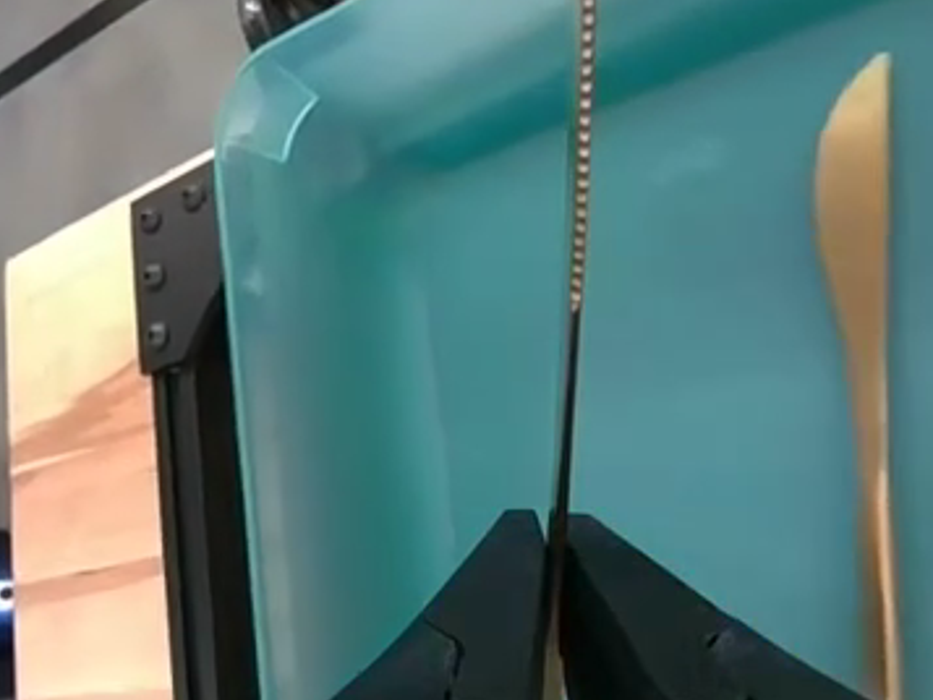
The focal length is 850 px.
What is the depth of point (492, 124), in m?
0.223
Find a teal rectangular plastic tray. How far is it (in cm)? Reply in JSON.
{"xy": [398, 108], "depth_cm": 21.5}
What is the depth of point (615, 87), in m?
0.209
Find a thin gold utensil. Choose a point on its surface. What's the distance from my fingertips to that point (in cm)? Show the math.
Where the fingertips would meet: pixel (551, 547), depth ≈ 11.0 cm
Thin gold utensil: pixel (850, 173), depth ≈ 18.6 cm
Forward = object depth − fingertip depth = 18.6 − 11.0 = 7.6 cm
Right of the fingertips ≈ 7.3 cm
Down from the fingertips ≈ -6.9 cm
Distance = √(forward² + right² + down²) = √(7.6² + 7.3² + (-6.9)²) = 12.6 cm
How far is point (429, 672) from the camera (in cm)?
6.5
